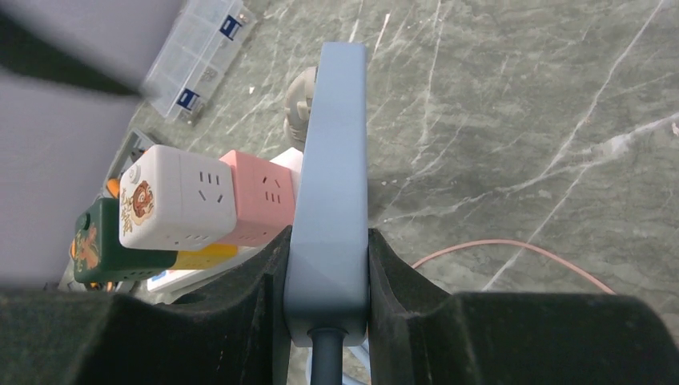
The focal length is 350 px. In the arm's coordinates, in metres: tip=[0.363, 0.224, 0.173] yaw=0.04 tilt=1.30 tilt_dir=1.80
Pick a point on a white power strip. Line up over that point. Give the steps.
White power strip: pixel (170, 281)
Going straight down, the gripper lands at: (332, 234)
Offset right in the picture ≈ -0.332 m
Offset up in the picture ≈ 0.012 m (measured in the arm's xy plane; from this camera angle, the point appears below the landing spot)
Picture right, in the arm's axes = (cos(yaw), sin(yaw)) = (cos(0.04), sin(0.04)) = (0.999, 0.040)
Picture up, in the arm's axes = (-sin(yaw), cos(yaw)) = (-0.040, 0.999)
Move = offset right · picture right + offset up · picture up = -0.332 · (0.999, 0.040) + 0.012 · (-0.040, 0.999) = (-0.332, -0.001) m
Target = tip + move = (0.363, 0.224) + (-0.332, -0.001) = (0.031, 0.223) m
Distance to move = √((-0.332)² + (-0.001)²) = 0.332 m
Lined up before moving (within 0.02 m)? 0.332 ≥ 0.02, so no
